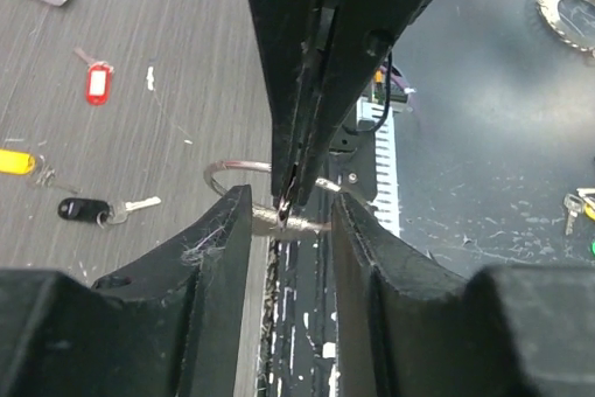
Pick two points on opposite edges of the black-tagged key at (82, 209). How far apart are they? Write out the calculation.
Physical size ≈ 4.9 cm
Endpoints: (59, 207), (110, 213)
Apparent size = √((110 - 59)² + (213 - 207)²) = 51 px
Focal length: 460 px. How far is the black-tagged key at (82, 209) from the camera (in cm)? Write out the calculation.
Depth = focal length × physical size / apparent size = 460 × 4.9 / 51 = 44.2 cm
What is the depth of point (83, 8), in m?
0.55
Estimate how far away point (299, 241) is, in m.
0.46
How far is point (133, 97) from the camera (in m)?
0.50
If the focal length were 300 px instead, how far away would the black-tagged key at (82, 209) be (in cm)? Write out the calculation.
Depth = focal length × physical size / apparent size = 300 × 4.9 / 51 = 28.8 cm
